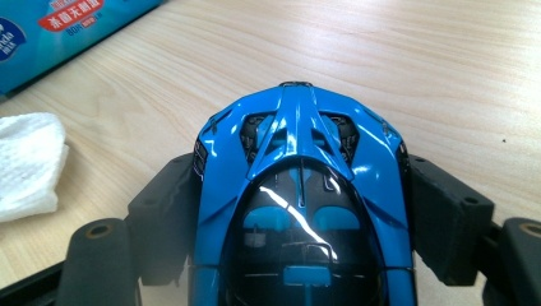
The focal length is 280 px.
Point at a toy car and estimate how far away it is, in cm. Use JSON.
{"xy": [300, 191], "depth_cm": 6.7}
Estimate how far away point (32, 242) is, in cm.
15.2
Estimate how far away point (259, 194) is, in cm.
6.8
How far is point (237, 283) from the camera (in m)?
0.07
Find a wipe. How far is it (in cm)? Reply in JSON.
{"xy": [28, 167], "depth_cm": 15.5}
